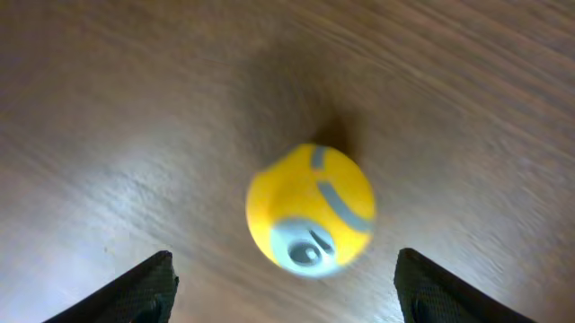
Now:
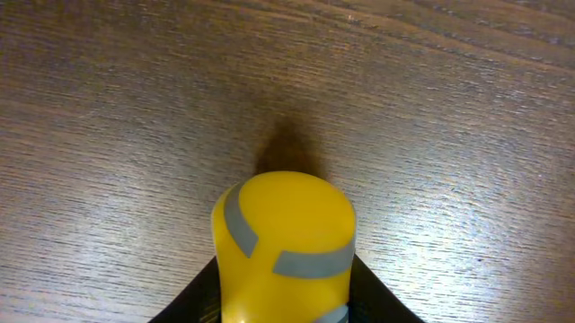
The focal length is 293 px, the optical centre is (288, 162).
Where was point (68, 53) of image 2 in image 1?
[228, 47]
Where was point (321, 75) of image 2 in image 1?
[387, 109]
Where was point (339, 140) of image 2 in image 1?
[385, 157]
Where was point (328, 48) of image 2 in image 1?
[398, 92]
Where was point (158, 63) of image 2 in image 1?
[282, 69]
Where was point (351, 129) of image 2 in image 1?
[397, 152]
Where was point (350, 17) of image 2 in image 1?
[420, 76]
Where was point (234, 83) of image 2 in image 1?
[327, 97]
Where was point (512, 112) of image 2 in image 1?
[521, 176]
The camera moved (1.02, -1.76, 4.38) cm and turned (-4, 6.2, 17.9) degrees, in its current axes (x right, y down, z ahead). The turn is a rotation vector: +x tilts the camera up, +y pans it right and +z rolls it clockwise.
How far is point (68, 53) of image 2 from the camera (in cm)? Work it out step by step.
Match in image 1: (228, 47)
Lens distortion: small
Corrected for the turn = (228, 47) rotated by (4, -6.2, -17.9) degrees = (154, 49)
Shift in x = 154 - 68 = 86 px
Pixels from centre = 154 - 288 = -134 px
Depth = (focal length * move right - pixels from centre * move ahead) / shift = (293 * 1.02 - (-134) * 4.38) / 86 = (298.86 - (-586.92)) / 86 = 885.78 / 86 = 10.3 cm
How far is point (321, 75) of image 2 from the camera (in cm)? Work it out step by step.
Match in image 1: (387, 109)
Lens distortion: small
Corrected for the turn = (387, 109) rotated by (4, -6.2, -17.9) degrees = (331, 67)
Shift in x = 331 - 321 = 10 px
Pixels from centre = 331 - 288 = 43 px
Depth = (focal length * move right - pixels from centre * move ahead) / shift = (293 * 1.02 - 43 * 4.38) / 10 = (298.86 - 188.34) / 10 = 110.52 / 10 = 11.1 cm
